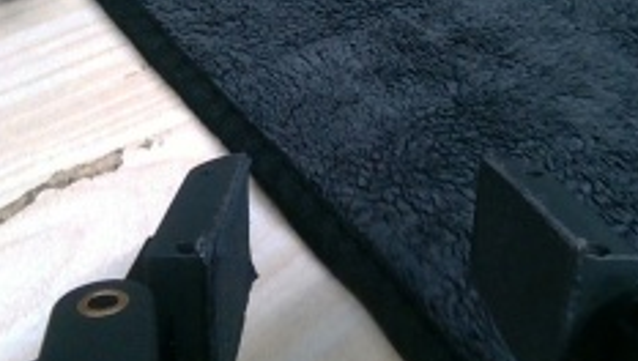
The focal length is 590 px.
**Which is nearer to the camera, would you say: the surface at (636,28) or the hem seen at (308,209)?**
the hem seen at (308,209)

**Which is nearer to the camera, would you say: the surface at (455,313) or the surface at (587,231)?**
the surface at (587,231)

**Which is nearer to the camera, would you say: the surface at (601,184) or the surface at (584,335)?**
the surface at (584,335)

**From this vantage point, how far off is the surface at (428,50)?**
~0.160 m

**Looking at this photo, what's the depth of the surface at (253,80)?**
~0.151 m

